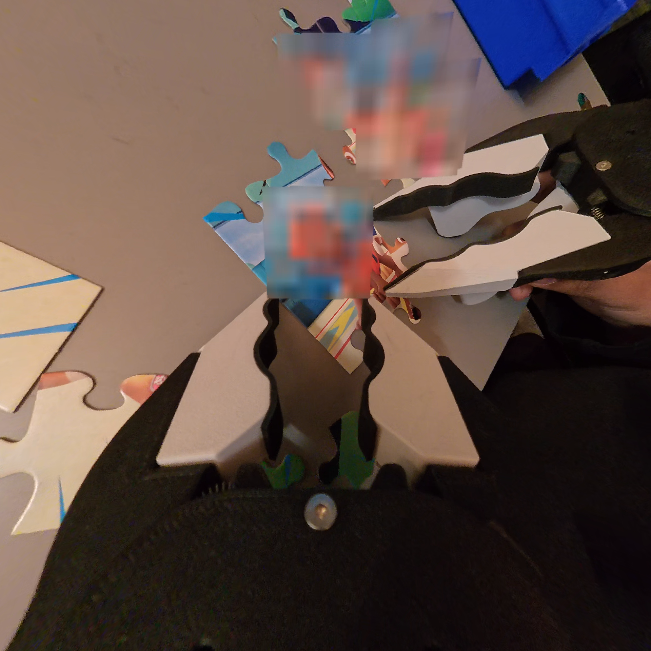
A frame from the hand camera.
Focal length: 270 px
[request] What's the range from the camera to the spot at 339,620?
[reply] 3.9 centimeters.
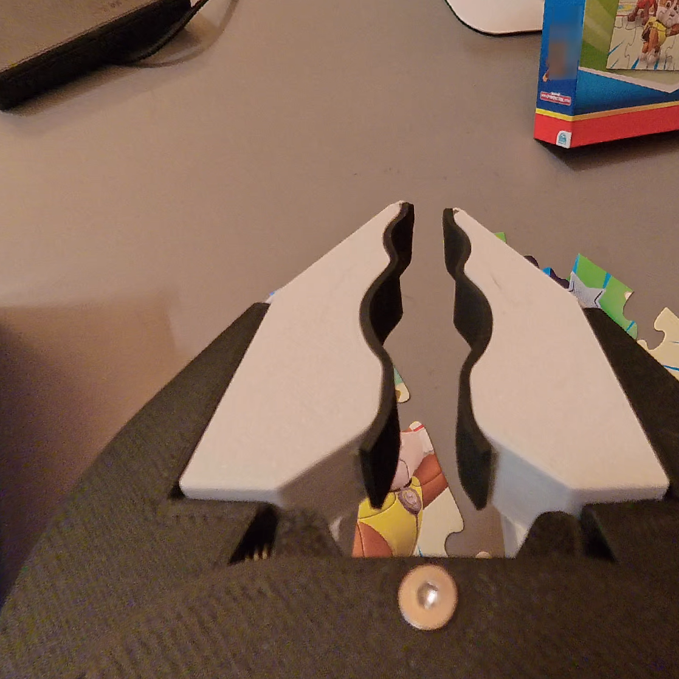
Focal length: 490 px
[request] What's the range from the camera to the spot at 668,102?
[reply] 29.4 centimeters.
